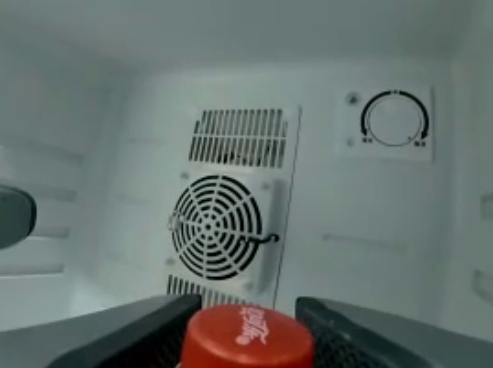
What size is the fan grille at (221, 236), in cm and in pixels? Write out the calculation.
Actual size ≈ 8.7 cm
Endpoints: (194, 182), (240, 274)
Size in the image = sqrt((240 - 194)^2 + (274 - 182)^2) = 103 px
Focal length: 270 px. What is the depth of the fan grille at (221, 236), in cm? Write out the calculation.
Distance from the camera = focal length * actual size / size in the image = 270 * 8.7 / 103 = 22.8 cm
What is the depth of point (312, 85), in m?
0.217
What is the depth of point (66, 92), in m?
0.259
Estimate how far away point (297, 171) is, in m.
0.209
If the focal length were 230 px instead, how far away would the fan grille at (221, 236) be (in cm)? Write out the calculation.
Distance from the camera = focal length * actual size / size in the image = 230 * 8.7 / 103 = 19.4 cm
